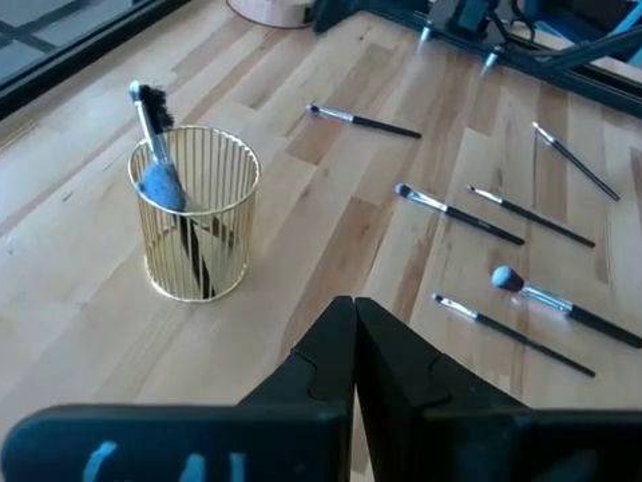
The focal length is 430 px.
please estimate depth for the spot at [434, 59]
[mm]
638 mm.
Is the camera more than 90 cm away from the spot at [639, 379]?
No.
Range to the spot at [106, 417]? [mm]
34 mm.
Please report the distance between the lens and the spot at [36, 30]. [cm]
193.4 cm.
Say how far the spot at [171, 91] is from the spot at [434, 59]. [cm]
38.3 cm.
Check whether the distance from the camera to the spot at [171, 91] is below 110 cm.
Yes.
